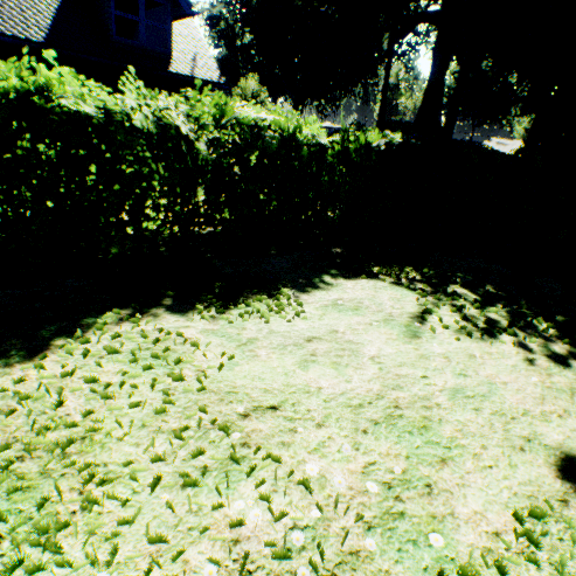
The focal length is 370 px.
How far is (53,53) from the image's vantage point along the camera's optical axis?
165 inches

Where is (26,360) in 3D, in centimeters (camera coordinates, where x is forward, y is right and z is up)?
(326, -221, -63)

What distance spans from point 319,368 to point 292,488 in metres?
1.38

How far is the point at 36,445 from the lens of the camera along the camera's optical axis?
2.59m

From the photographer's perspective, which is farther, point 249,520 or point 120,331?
point 120,331

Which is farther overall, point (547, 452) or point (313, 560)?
point (547, 452)

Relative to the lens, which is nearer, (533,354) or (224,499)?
(224,499)

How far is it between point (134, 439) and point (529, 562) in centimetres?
260

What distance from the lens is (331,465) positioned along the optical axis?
2.49 metres

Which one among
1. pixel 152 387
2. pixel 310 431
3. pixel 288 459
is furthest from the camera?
pixel 152 387

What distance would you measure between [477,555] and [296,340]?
7.93 ft

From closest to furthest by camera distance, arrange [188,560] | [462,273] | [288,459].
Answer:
[188,560] → [288,459] → [462,273]

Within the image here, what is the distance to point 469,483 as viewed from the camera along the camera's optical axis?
8.19 feet

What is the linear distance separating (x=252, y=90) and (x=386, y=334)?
23.8 metres

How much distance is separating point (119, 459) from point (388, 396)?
2.16 m

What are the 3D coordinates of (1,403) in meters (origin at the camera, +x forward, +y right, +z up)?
(2.84, -2.11, -0.87)

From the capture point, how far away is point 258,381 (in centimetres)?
327

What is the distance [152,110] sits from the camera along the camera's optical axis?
5459 millimetres

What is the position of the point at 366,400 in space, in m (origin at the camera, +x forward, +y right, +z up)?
(3.17, 0.69, -0.98)

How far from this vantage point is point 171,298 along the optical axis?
184 inches

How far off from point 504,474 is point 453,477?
0.40m

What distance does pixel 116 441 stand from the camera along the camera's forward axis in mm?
2621

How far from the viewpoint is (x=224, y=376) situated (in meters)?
3.29
